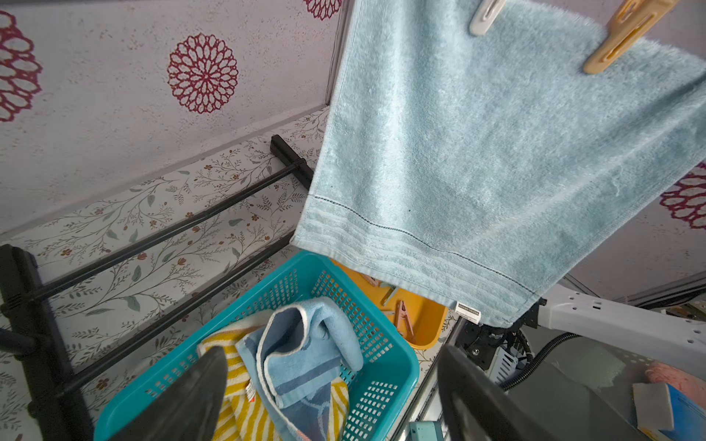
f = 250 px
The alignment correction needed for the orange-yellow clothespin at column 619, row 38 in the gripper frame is 7.2 in right and 4.4 in up.
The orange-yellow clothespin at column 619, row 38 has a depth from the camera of 6.3 in.
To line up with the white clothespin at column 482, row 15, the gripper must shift right.
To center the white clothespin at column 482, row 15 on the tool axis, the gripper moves 4.0 in right and 5.1 in up.
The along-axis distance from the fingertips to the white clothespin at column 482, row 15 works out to 5.9 in.
